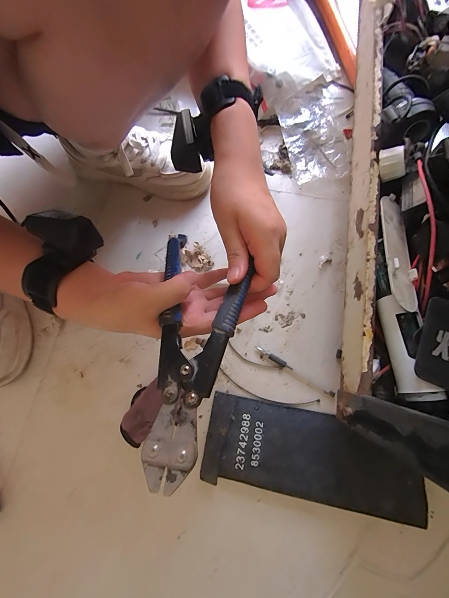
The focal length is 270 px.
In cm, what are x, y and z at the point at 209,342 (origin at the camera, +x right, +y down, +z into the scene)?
(-1.2, 3.6, 21.9)

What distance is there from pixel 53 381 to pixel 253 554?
0.391 m

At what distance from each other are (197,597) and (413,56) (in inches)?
30.00

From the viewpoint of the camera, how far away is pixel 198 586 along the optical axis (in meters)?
0.360

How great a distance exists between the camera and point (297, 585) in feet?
1.152

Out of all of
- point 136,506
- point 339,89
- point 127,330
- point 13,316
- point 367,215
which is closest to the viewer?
point 127,330

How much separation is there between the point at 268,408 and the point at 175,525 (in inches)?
8.20

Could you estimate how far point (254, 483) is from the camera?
14.08 inches

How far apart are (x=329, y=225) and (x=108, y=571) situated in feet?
1.992

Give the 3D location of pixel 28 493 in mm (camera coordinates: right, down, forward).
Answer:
(-294, 293, 398)

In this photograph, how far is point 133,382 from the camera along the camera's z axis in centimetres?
42.4

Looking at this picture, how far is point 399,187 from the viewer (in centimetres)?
30.6

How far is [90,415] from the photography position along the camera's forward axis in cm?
41.8

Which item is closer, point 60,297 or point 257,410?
point 60,297

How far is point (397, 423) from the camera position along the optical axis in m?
0.195

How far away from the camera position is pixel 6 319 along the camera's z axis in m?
0.412

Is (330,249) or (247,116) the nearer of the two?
(247,116)

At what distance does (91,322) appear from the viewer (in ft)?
0.791

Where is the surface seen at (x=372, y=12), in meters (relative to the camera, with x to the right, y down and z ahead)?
(0.204, -0.394, 0.365)

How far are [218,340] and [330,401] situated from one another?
270mm

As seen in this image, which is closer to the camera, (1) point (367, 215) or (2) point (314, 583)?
(1) point (367, 215)

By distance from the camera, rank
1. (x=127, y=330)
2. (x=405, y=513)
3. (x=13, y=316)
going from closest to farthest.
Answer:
1. (x=127, y=330)
2. (x=405, y=513)
3. (x=13, y=316)

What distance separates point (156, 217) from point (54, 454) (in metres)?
0.420
